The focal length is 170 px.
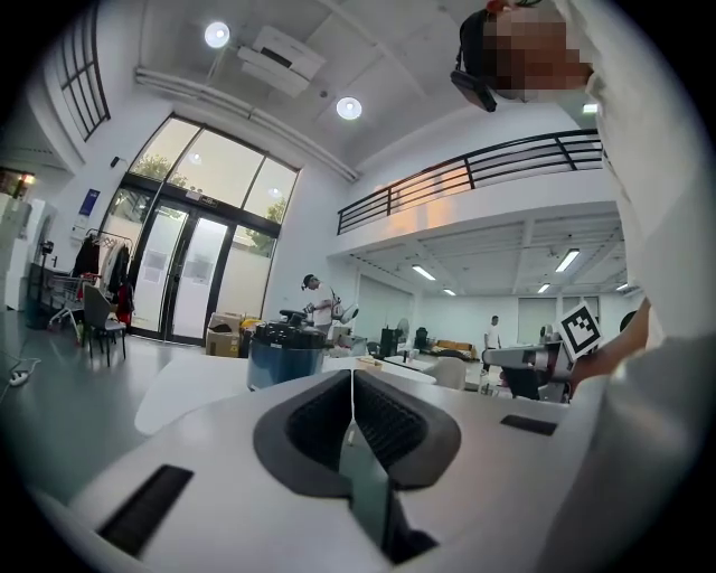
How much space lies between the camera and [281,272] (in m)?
3.211

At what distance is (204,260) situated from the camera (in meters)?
2.437

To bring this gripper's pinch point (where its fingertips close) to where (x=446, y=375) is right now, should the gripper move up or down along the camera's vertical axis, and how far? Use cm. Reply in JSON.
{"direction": "down", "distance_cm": 63.1}

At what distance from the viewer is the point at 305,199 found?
359.0cm

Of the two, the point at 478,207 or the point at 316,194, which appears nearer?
the point at 478,207

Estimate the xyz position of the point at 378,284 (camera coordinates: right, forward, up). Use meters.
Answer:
(0.771, 5.137, 0.036)

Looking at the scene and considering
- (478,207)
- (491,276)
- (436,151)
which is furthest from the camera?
(491,276)

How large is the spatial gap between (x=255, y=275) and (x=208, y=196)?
1843mm

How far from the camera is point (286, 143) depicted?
122.49 inches

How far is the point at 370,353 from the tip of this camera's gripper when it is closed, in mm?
4329

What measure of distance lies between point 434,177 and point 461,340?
210.18 inches

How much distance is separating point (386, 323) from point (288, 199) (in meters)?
4.515

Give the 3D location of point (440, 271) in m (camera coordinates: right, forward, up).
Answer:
(2.182, 3.976, 0.369)

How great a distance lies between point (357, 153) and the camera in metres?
3.938

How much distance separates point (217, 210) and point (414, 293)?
6.345 m

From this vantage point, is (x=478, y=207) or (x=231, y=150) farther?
(x=231, y=150)

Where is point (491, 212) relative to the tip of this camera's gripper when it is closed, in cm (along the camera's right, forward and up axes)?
(163.5, 147.7, 93.5)

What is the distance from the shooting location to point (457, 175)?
216.2 cm

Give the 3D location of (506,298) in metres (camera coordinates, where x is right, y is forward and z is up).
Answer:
(5.023, 4.447, -0.404)

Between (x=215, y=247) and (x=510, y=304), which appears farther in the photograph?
(x=510, y=304)

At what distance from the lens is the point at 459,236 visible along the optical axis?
8.218 feet

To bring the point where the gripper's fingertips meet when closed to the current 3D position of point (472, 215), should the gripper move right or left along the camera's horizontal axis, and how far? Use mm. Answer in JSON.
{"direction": "right", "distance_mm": 1469}

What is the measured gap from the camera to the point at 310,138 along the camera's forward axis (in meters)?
3.405

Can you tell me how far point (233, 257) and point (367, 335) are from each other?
3835 millimetres

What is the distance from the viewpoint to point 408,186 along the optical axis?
8.788ft

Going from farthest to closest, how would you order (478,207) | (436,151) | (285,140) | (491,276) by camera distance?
(491,276), (285,140), (436,151), (478,207)

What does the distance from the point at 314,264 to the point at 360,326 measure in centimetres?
209.4
